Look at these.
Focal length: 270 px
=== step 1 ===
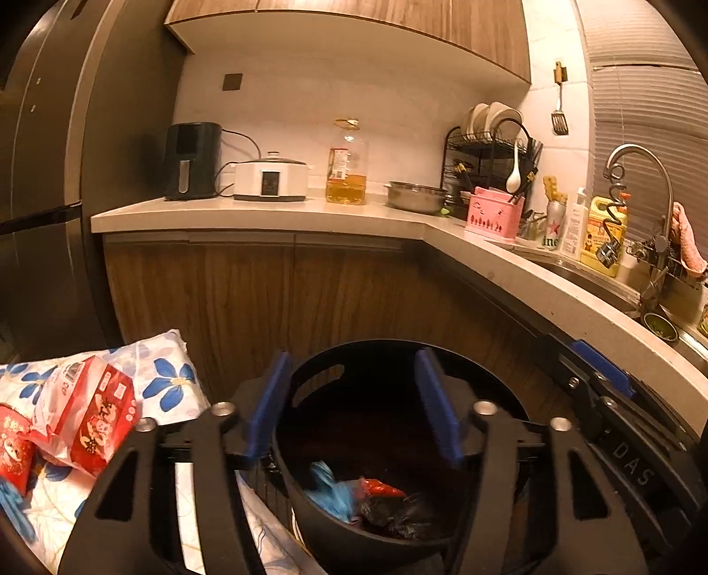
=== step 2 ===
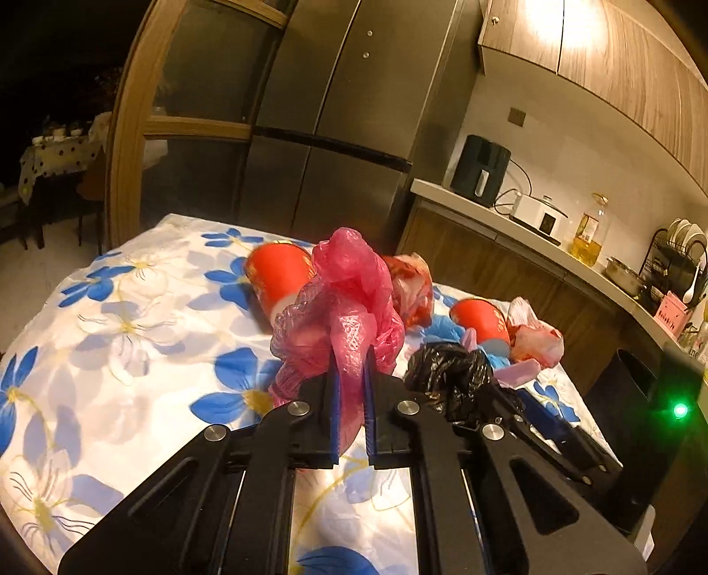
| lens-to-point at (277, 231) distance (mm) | 1070 |
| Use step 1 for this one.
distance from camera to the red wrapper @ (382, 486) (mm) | 330 |
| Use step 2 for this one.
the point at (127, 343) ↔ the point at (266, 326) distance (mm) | 132 |
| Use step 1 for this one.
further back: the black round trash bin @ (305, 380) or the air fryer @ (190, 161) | air fryer |
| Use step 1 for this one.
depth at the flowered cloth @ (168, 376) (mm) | 288 |
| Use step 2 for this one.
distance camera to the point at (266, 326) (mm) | 250 |
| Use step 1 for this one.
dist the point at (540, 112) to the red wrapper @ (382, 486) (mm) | 1353 |
